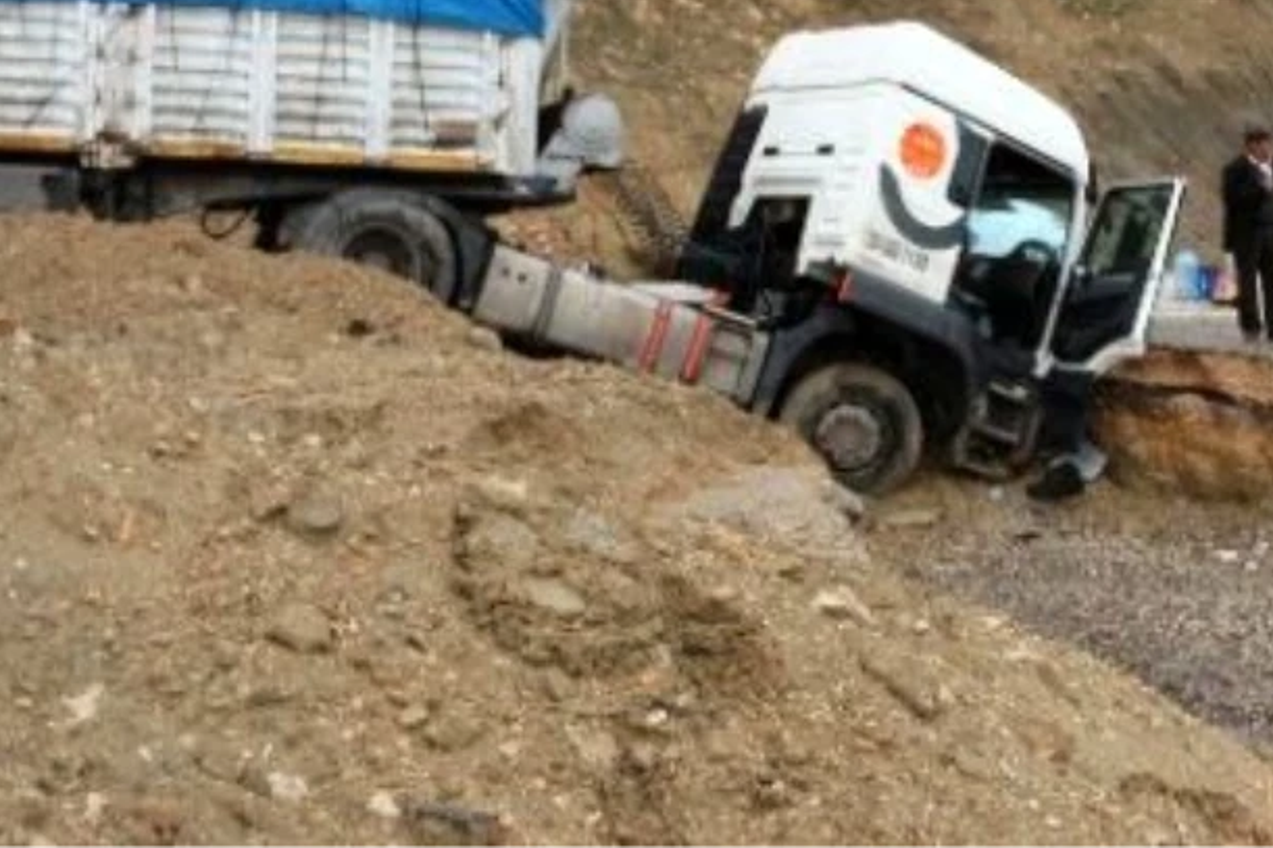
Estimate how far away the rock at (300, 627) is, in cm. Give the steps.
Edge pixels: (264, 630), (335, 630)
Physical size ≈ 18.1 cm
Apparent size = 335 - 264 = 71 px
Focal length ≈ 2470 px
Distance from the camera = focal length · physical size / apparent size = 2470 · 18.1 / 71 = 629.7 cm
